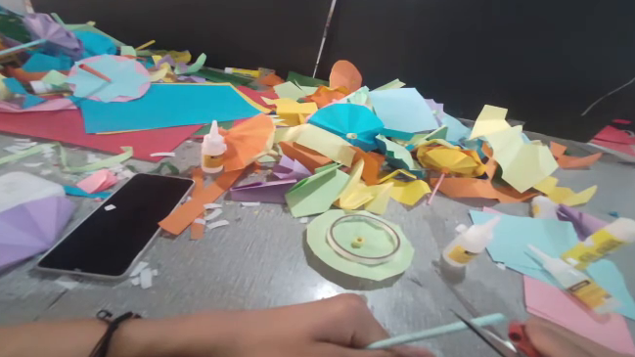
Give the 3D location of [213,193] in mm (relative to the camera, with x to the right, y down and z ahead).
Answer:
(-134, 23, 419)

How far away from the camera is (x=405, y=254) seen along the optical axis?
0.380 m

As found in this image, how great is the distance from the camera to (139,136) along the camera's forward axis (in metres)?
0.503

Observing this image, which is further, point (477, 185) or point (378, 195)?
point (477, 185)

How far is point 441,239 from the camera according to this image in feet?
1.420

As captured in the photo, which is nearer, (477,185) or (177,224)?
(177,224)

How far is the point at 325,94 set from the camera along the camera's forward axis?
0.627 metres

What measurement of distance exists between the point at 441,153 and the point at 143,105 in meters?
0.553

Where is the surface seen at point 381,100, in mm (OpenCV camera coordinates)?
(132, -213, 622)

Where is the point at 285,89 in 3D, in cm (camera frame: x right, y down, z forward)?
(-7.4, -27.9, 71.0)

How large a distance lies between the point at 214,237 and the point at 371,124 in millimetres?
321

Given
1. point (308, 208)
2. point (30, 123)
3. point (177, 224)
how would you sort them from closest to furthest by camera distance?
point (177, 224), point (308, 208), point (30, 123)

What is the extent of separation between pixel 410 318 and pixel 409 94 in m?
0.514

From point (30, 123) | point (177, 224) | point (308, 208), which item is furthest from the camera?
point (30, 123)

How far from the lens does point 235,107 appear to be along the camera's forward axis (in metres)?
0.650

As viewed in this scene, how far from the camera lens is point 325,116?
0.485 metres

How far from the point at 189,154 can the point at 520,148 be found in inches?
22.11

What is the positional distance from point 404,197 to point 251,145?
24.7cm

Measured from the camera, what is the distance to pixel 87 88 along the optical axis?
1.821 ft

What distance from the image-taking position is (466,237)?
366mm

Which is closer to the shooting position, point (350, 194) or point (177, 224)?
point (177, 224)

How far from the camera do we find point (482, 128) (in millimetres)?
561

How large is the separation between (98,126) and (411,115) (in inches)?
21.50
